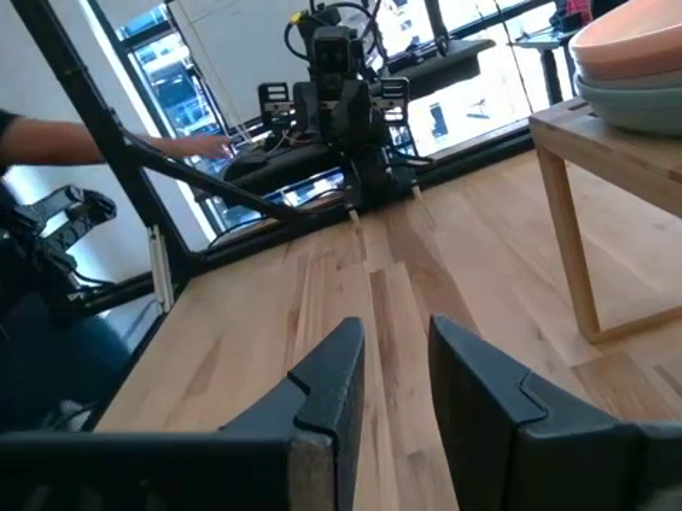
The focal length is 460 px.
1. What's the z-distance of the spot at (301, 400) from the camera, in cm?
~6.5 centimeters
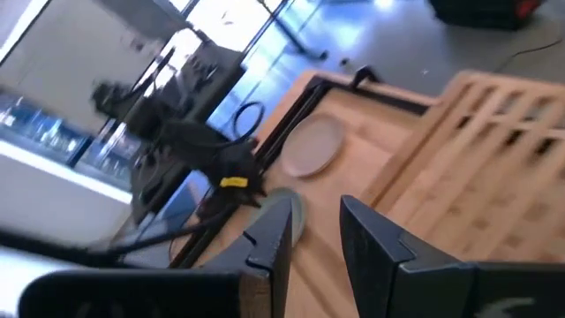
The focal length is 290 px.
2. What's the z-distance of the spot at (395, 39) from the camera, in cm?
~208.7 centimeters
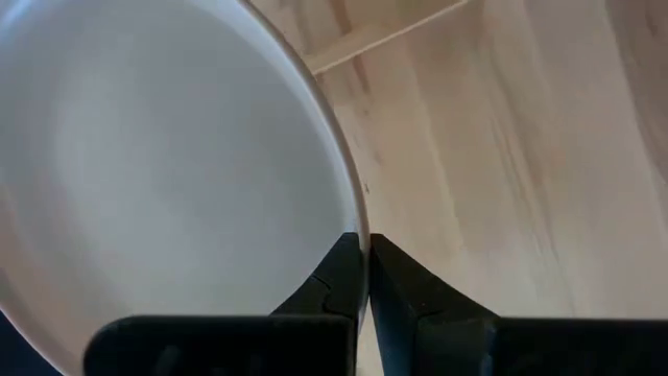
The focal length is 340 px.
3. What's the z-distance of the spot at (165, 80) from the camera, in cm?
~11.8 centimeters
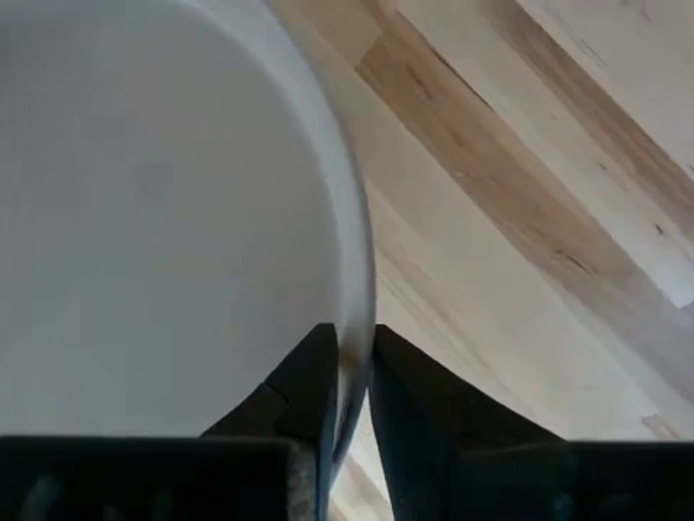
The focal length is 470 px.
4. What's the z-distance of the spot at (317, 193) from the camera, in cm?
~10.9 centimeters
